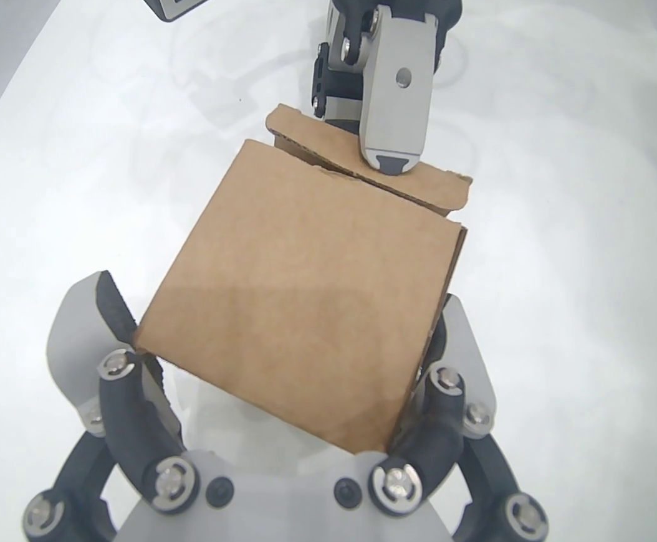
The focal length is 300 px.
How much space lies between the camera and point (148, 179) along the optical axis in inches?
7.15

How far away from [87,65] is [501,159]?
31.9cm

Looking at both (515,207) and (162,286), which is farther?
(515,207)

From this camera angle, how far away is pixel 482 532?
64mm

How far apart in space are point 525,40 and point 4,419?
463 millimetres

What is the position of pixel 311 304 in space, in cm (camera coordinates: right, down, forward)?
(-0.5, 1.0, 9.1)

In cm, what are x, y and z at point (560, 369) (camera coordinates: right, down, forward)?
(13.1, 5.6, 17.8)

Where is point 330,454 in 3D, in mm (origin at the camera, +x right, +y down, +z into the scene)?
(1, 92, 145)

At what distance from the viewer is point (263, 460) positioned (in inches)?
5.50

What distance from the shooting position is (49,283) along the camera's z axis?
15.2cm

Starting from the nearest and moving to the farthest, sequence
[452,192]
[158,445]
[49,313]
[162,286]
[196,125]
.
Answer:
[158,445], [162,286], [452,192], [49,313], [196,125]

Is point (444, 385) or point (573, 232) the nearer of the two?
point (444, 385)

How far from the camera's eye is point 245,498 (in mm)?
53

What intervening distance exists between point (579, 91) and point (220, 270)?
0.325m

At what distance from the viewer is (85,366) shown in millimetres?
70

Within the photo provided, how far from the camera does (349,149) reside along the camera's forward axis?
0.110 meters

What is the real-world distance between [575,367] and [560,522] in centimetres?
8.2

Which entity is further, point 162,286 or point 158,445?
point 162,286

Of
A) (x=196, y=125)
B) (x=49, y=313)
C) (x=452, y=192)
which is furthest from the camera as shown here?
(x=196, y=125)

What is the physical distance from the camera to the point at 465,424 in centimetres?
8.1

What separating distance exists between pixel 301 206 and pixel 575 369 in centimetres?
18.6

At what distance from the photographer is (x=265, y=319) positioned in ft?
0.283

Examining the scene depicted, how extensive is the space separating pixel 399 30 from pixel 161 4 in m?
0.110
